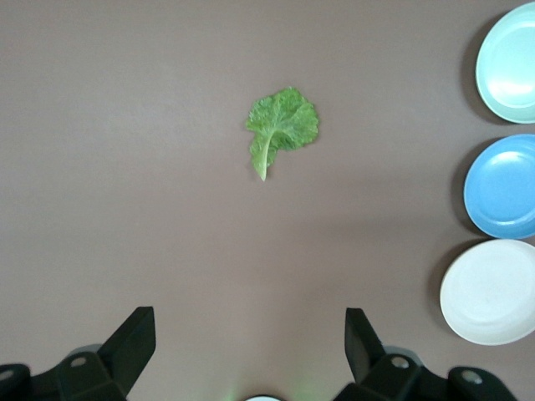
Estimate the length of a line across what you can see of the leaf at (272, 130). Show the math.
Real size ≈ 14.0 cm
Opposite edges: (249, 149), (308, 102)
Apparent size = √((308 − 249)² + (149 − 102)²) = 75 px
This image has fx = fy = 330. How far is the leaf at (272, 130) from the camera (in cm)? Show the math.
Distance = focal length × real size ÷ apparent size = 330 × 14.0 ÷ 75 = 61.6 cm
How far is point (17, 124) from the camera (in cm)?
61.7
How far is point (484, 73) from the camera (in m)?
0.57
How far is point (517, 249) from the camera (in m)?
0.63
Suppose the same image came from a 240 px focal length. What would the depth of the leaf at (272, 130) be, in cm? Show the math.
Distance = focal length × real size ÷ apparent size = 240 × 14.0 ÷ 75 = 44.8 cm
